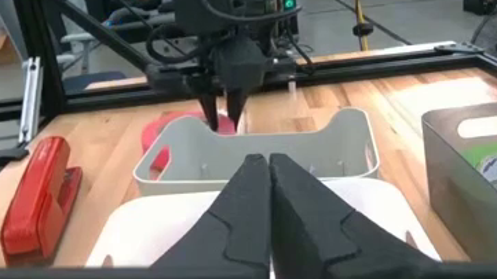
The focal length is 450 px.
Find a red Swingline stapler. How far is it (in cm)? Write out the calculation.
Location: (39, 212)
Opposite edges: (15, 194), (68, 214)
Size in pixels = sqrt((68 - 15)^2 + (214 - 194)^2) = 57 px
Physical size ≈ 5.5 cm
Depth = focal length * physical size / size in pixels = 450 * 5.5 / 57 = 43.4 cm
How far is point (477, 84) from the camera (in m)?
0.668
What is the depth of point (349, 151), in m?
0.435
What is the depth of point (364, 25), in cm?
135.9
